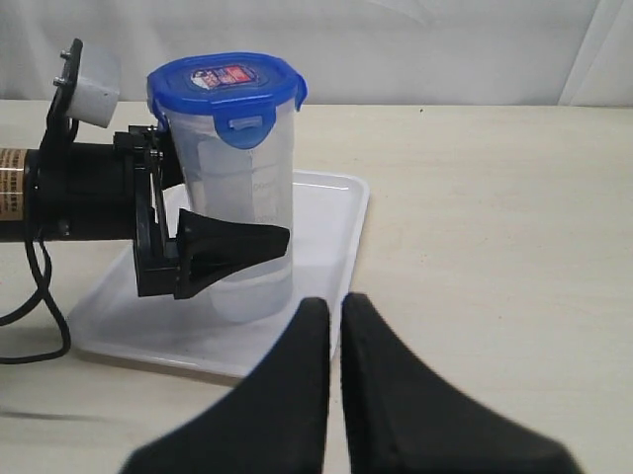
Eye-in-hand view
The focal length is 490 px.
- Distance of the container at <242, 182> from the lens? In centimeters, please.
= 27.5
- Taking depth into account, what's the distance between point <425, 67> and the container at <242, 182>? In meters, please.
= 0.483
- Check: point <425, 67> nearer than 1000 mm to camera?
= yes
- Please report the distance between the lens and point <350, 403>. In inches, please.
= 3.9
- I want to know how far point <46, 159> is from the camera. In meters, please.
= 0.271
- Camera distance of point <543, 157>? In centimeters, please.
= 57.5
